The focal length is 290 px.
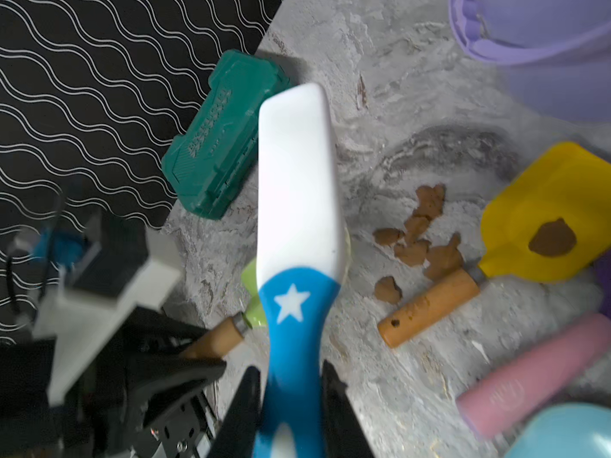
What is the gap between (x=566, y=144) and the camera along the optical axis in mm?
211

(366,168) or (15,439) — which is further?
(366,168)

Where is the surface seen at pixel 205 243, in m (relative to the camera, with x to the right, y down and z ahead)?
(-0.163, 0.021, 0.462)

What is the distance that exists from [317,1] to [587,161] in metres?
0.44

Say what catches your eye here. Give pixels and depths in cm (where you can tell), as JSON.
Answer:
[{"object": "wall", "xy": [23, 99], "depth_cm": 40.1}, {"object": "yellow trowel", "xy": [569, 199], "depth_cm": 21.3}, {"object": "lilac bucket", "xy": [606, 54]}, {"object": "green tool case", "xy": [224, 145], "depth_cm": 41.4}, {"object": "white-and-blue brush", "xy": [297, 190], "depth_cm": 11.1}]

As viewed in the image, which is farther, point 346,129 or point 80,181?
point 80,181

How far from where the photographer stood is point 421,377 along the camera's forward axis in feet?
0.80

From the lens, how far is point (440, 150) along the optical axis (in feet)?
0.94

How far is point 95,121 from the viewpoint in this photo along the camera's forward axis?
47.1 cm

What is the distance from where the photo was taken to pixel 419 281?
0.869 ft

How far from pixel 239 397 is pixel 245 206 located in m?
0.37

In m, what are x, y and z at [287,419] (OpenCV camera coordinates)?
(-0.005, 0.046, 0.076)

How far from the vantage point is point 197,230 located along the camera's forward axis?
1.588 ft

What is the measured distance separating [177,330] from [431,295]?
7.79 inches

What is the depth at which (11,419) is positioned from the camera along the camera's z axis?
146mm

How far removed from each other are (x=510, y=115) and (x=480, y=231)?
100 millimetres

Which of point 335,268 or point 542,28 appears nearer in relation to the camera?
point 335,268

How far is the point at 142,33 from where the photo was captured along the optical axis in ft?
1.53
